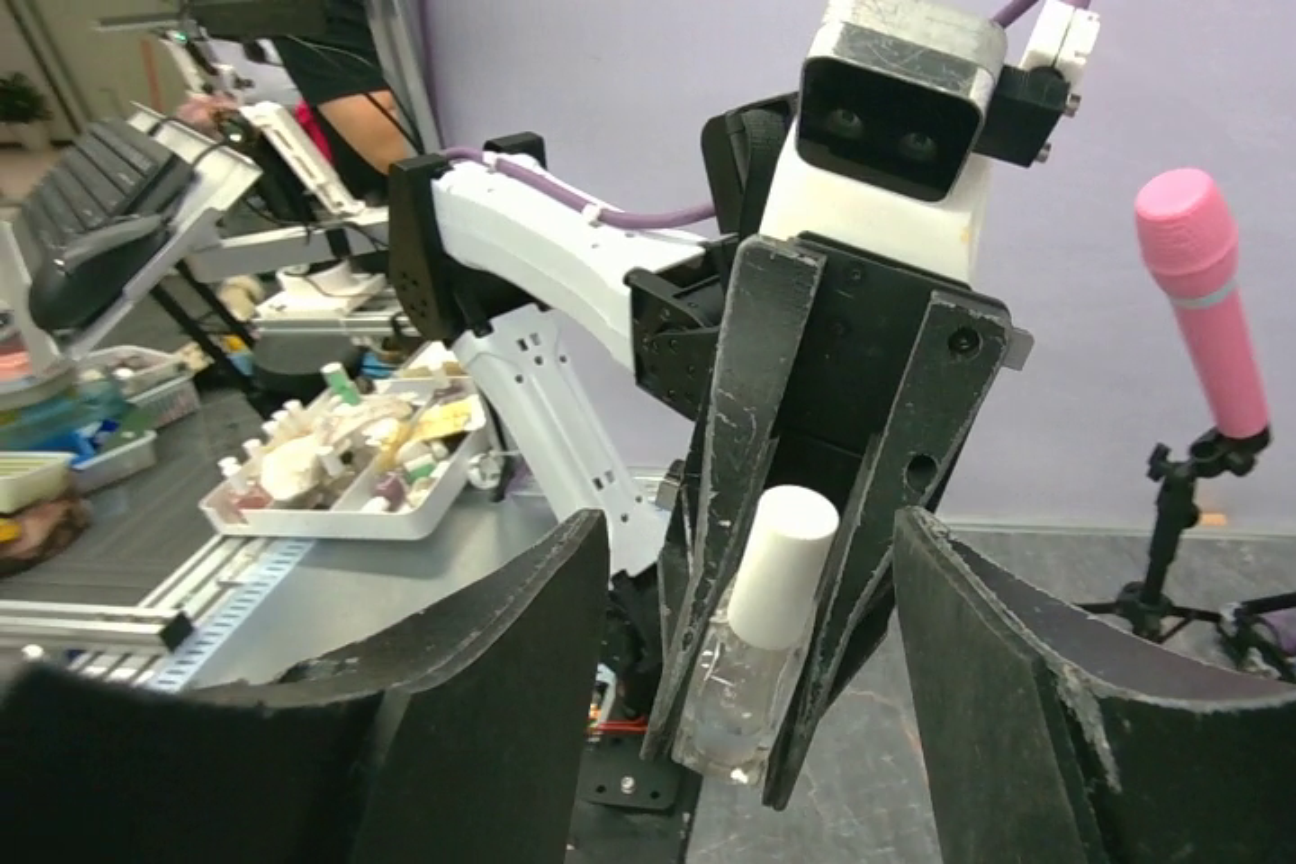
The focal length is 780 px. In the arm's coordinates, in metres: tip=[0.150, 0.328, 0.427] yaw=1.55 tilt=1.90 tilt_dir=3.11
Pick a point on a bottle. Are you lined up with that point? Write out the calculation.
Bottle: at (744, 679)
Where the gripper would land, going straight down: (751, 522)
Offset right in the image ≈ -0.003 m
Offset up in the image ≈ -0.010 m
Image right, in the arm's axes = (cos(yaw), sin(yaw)) = (cos(1.55), sin(1.55)) = (0.021, 1.000)
Image up, in the arm's axes = (-sin(yaw), cos(yaw)) = (-1.000, 0.021)
Move = offset right * image right + offset up * image up = -0.003 * (0.021, 1.000) + (-0.010) * (-1.000, 0.021) = (0.010, -0.003) m
Goal = tip + move = (0.150, 0.328) + (0.010, -0.003) = (0.160, 0.325) m
Length of the move = sqrt(0.010^2 + (-0.003)^2) = 0.010 m
Lined up (within 0.02 m)? 0.010 < 0.02, so yes
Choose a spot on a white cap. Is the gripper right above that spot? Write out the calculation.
White cap: at (792, 531)
Where the gripper would land, going straight down: (751, 522)
Offset right in the image ≈ 0.008 m
Offset up in the image ≈ -0.007 m
Image right, in the arm's axes = (cos(yaw), sin(yaw)) = (cos(1.55), sin(1.55)) = (0.021, 1.000)
Image up, in the arm's axes = (-sin(yaw), cos(yaw)) = (-1.000, 0.021)
Move = offset right * image right + offset up * image up = 0.008 * (0.021, 1.000) + (-0.007) * (-1.000, 0.021) = (0.007, 0.008) m
Goal = tip + move = (0.150, 0.328) + (0.007, 0.008) = (0.157, 0.336) m
Length of the move = sqrt(0.007^2 + 0.008^2) = 0.011 m
Lined up (within 0.02 m)? 0.011 < 0.02, so yes
